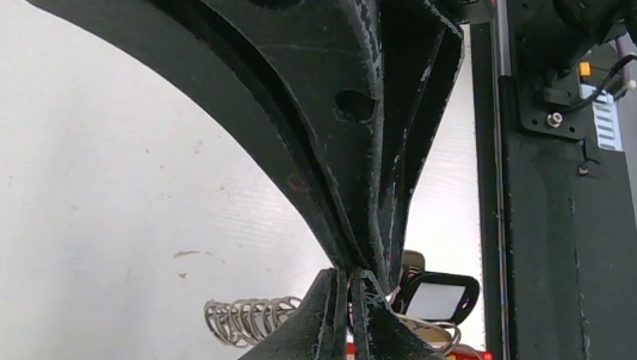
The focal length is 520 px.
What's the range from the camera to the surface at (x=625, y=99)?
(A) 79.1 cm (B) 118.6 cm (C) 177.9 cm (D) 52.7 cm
(D)
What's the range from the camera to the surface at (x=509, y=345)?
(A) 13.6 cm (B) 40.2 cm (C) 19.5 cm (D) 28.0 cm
(B)
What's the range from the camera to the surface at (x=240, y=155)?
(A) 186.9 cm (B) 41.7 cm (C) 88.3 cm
(B)
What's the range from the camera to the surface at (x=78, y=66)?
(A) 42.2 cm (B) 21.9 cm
(A)
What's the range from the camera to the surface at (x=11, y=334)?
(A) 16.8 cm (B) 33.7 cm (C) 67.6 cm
(B)
